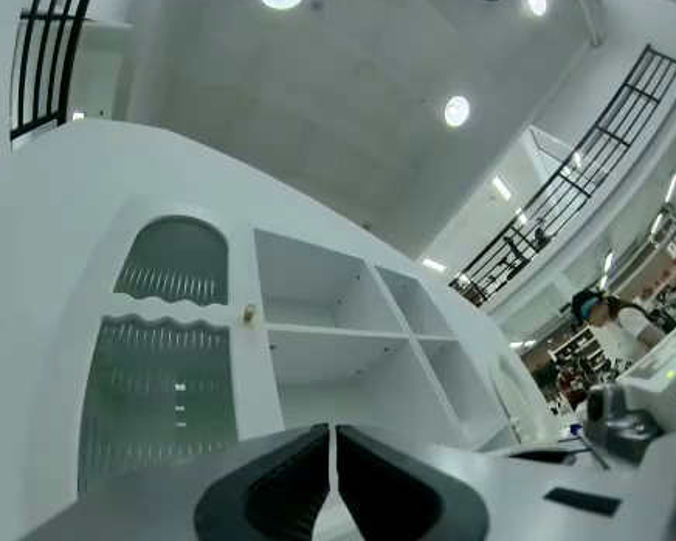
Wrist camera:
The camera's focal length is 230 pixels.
Can you estimate how far the door at column 157, row 374 is from the knob at column 250, row 317?
Answer: roughly 159 millimetres
How far into the scene is the door at column 157, row 374, counting from the camera?
Answer: Looks like 227 millimetres.
How far away from the viewer does pixel column 513, row 394 sit?
Answer: Looks like 1269 millimetres.
What distance is there between pixel column 318, row 137 and pixel column 341, row 172?
Answer: Roughly 889 millimetres.
Range to the knob at column 250, row 317?
Answer: The knob at column 250, row 317 sits about 350 millimetres away.
am i right that pixel column 162, row 210 is further from camera than pixel column 341, row 264
(Y/N)
Answer: N
Find the real distance, not the image one, between pixel column 269, row 298 and pixel column 513, row 394.
Answer: 1728 millimetres or so.
